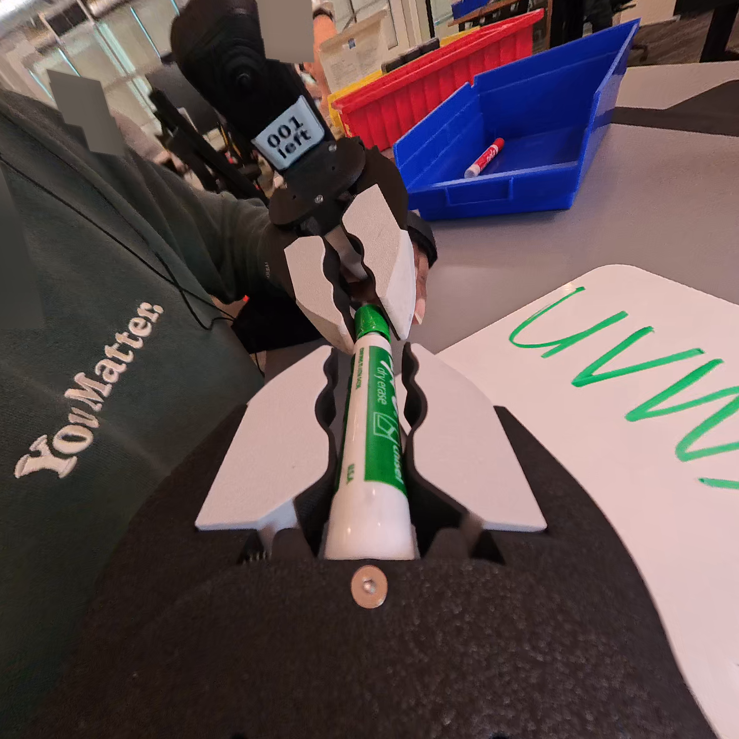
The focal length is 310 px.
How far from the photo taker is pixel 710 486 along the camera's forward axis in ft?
0.48

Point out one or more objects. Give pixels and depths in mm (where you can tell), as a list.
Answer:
- whiteboard [599,500]
- red marker [484,157]: 479 mm
- red bin [420,100]: 648 mm
- blue bin [500,196]: 357 mm

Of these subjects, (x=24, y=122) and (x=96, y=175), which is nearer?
(x=24, y=122)

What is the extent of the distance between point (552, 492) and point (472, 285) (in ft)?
0.91

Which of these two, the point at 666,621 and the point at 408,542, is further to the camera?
the point at 666,621

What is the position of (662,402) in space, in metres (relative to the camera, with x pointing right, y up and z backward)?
(0.168, -0.019, -0.178)

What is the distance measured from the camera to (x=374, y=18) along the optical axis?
1.02 meters

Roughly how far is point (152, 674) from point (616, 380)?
0.798 ft

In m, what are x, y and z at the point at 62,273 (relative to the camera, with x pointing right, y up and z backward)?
(-0.179, 0.056, -0.181)

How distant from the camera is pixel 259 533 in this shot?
6.2 cm

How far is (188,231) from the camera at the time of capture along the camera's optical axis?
0.34 meters

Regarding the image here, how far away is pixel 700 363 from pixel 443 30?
18.582 ft

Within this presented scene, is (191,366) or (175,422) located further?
(191,366)

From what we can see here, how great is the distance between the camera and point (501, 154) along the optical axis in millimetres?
513

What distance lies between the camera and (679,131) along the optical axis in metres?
0.38

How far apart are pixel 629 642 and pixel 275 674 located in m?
0.05

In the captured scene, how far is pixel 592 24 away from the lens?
2.57m

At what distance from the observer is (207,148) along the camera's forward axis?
779 mm
